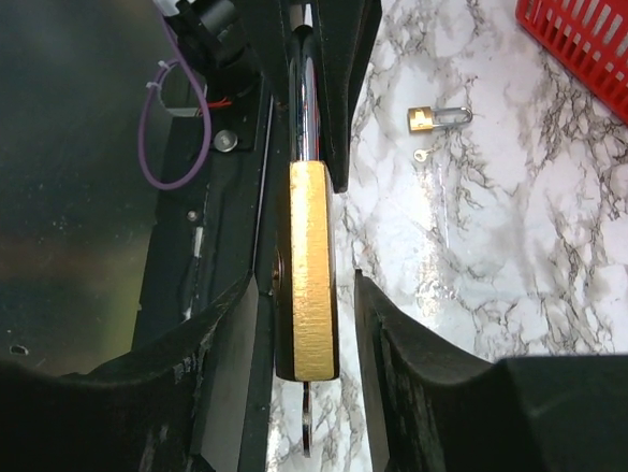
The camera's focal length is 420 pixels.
Query: Please tell me the depth of the point at 231,61 as seen from the camera.
A) 48.0 cm
B) 96.8 cm
Result: A
Query: Depth estimate for the point at 30,280, please.
A) 313.9 cm
B) 50.4 cm
C) 170.6 cm
D) 92.8 cm
Result: B
Query: camera to the point at 56,368 distance pls
A) 28.7 cm
B) 17.7 cm
C) 46.7 cm
D) 10.9 cm
Result: C
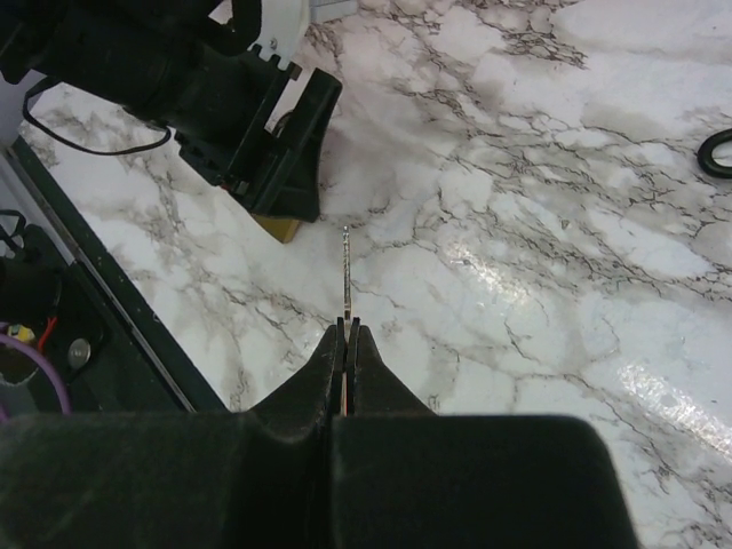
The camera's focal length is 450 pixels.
Query: Please tell me the depth of the point at 85,193 as seen from the camera.
A) 24.3 cm
B) 49.8 cm
Result: B
Query: Depth estimate for the point at 670,360, please.
A) 4.5 cm
B) 26.4 cm
C) 14.6 cm
D) 8.1 cm
Result: B
Query: camera to the point at 127,213 distance pls
A) 14.2 cm
B) 25.7 cm
C) 46.5 cm
D) 7.9 cm
Result: C
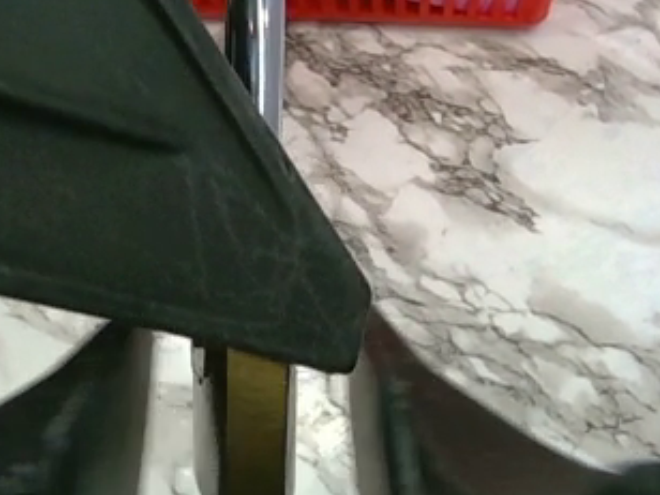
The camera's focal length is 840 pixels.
Query: Please tell me the depth of the point at 157,393 as seen from the camera.
A) 6.0 cm
B) 22.8 cm
C) 11.7 cm
D) 44.4 cm
Result: D
Query: Depth estimate for the point at 607,296, please.
A) 88.1 cm
B) 43.7 cm
C) 177.6 cm
Result: B
Query: camera to the point at 303,416 distance pls
A) 25.4 cm
B) 42.9 cm
Result: B
